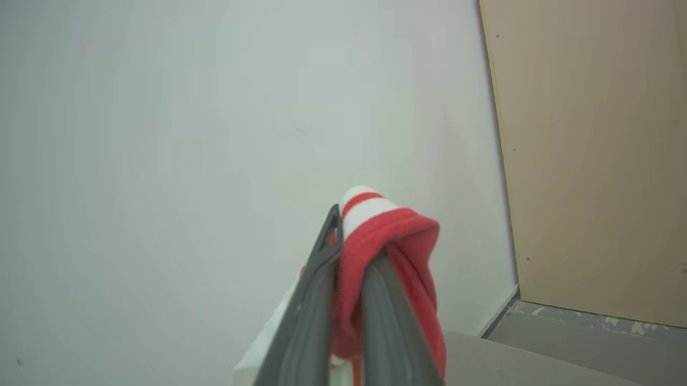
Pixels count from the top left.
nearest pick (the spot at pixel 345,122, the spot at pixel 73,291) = spot at pixel 73,291
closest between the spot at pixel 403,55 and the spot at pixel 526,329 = spot at pixel 403,55
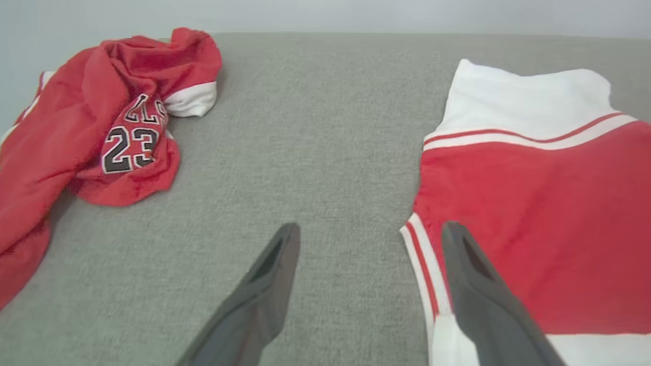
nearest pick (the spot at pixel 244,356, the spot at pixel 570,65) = spot at pixel 244,356
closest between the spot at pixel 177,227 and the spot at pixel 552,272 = spot at pixel 552,272
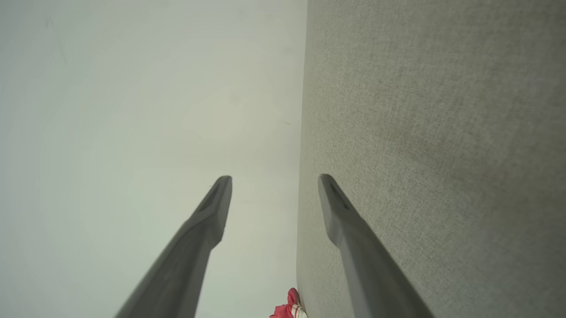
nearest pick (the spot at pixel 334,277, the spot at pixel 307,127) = spot at pixel 334,277
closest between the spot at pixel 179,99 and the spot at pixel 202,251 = spot at pixel 202,251
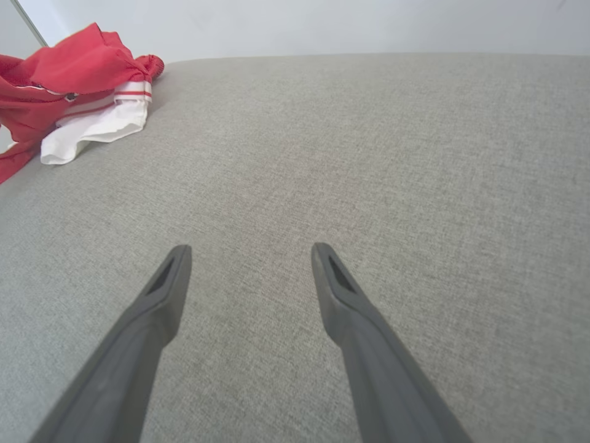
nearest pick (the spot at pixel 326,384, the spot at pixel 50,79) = spot at pixel 326,384
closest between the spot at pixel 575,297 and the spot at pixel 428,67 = spot at pixel 575,297
